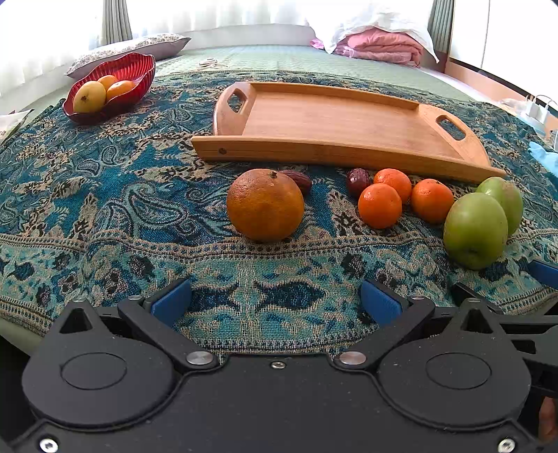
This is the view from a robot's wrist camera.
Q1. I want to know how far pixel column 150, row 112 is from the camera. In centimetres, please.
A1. Approx. 37.5 centimetres.

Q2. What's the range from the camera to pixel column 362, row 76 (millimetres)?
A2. Approx. 711 millimetres.

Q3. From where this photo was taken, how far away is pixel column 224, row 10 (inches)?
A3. Approx. 48.4 inches.

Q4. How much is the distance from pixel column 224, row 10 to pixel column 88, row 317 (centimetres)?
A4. Approx. 181.1 centimetres.

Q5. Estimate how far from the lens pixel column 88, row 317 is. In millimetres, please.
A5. Approx. 67 millimetres.

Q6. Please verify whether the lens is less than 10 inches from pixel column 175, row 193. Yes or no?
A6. Yes.

